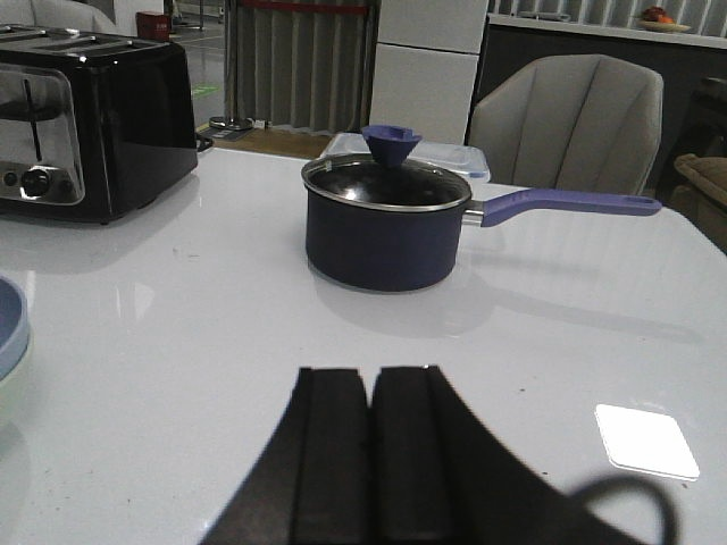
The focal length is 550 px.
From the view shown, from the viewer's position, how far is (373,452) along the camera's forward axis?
0.297 feet

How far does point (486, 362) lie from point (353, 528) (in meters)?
0.385

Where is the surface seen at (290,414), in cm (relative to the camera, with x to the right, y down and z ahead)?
(-1.3, 2.6, 9.5)

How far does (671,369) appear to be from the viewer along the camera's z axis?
447mm

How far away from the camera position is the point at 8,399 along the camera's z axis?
0.286 m

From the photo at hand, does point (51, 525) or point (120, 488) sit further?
point (120, 488)

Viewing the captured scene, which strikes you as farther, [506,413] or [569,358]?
[569,358]

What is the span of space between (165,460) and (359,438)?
0.943ft

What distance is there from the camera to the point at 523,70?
1.456 meters

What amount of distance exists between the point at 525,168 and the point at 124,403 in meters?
1.285

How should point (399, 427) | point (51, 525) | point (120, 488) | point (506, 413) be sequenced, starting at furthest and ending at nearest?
point (506, 413) → point (120, 488) → point (51, 525) → point (399, 427)

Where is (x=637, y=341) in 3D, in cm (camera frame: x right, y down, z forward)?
(23.3, 7.0, 48.4)

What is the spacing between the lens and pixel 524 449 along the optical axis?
357 mm

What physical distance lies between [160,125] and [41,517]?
0.489 meters

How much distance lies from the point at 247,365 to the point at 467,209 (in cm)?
26.6

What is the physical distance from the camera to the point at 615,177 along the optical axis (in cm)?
127.2

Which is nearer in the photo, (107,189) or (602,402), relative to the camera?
(602,402)

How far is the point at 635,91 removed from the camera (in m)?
1.300

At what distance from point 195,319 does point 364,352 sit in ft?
0.498

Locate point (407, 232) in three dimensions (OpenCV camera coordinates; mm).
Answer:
(36, -26, 508)

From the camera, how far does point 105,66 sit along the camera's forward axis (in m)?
0.556

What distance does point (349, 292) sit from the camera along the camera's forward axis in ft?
1.762

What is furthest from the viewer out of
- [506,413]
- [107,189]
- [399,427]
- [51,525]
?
[107,189]
